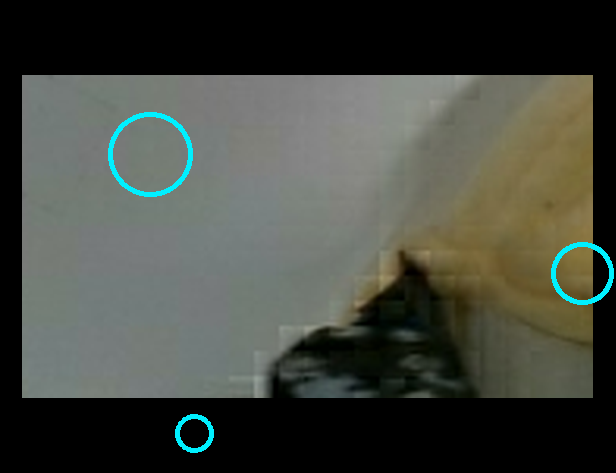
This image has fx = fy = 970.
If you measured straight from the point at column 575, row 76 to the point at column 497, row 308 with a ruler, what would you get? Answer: ~44 millimetres
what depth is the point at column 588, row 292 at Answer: ~159 millimetres
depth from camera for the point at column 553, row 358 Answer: ~168 millimetres
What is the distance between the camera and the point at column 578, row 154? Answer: ~165 millimetres
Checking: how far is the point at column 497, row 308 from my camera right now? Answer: ~168 millimetres
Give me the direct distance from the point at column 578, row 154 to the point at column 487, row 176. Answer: ~17 millimetres
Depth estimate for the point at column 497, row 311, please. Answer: ~168 millimetres
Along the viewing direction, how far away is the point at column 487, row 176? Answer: ~172 millimetres
